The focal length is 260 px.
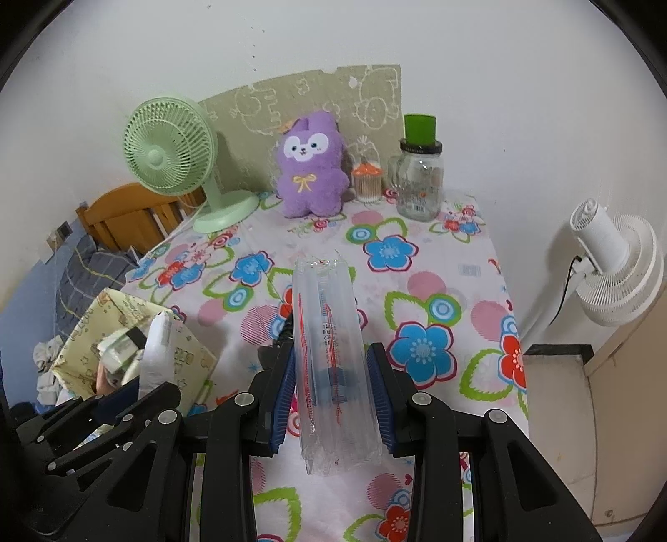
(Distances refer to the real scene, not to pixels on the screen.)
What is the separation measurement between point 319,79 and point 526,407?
63.3cm

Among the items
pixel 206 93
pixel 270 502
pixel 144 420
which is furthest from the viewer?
pixel 206 93

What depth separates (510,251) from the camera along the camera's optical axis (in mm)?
571

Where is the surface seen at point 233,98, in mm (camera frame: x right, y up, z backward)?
(-228, 438, -452)

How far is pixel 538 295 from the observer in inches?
25.19

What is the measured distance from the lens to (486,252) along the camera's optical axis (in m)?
0.359

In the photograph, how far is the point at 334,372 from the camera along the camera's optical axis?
115 millimetres

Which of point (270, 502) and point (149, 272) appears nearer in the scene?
point (270, 502)

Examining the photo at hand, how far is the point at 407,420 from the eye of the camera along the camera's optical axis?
70mm

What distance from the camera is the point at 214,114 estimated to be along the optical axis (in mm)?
486

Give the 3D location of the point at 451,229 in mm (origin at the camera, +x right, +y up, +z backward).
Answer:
(212, 98, -411)

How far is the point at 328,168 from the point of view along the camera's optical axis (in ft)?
1.460

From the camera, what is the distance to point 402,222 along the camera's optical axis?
44.1cm

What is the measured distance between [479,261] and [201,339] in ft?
1.382

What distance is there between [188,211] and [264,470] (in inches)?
28.55

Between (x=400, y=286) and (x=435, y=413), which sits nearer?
(x=435, y=413)

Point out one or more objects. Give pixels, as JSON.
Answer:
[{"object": "clear inflated air-cushion bag", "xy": [329, 346]}, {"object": "white fan", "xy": [612, 266]}]

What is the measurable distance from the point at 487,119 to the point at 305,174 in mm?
397
